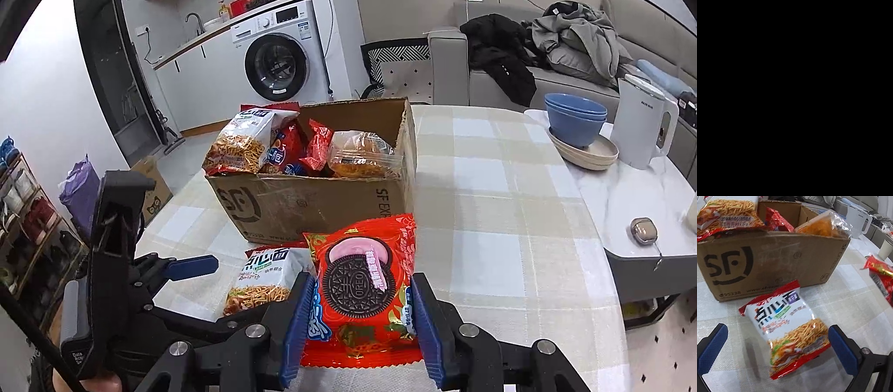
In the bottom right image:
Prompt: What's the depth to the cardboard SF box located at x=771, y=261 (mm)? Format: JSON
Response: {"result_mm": 158}

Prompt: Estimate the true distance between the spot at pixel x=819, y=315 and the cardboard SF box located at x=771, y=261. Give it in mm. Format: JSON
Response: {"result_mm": 144}

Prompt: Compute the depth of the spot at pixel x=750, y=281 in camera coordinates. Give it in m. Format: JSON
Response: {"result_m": 0.175}

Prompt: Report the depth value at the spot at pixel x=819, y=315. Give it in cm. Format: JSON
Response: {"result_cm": 23.7}

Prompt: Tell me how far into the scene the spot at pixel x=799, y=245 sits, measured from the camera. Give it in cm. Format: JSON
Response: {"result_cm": 15.6}

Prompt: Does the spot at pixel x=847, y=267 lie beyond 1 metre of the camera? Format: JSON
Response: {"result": false}

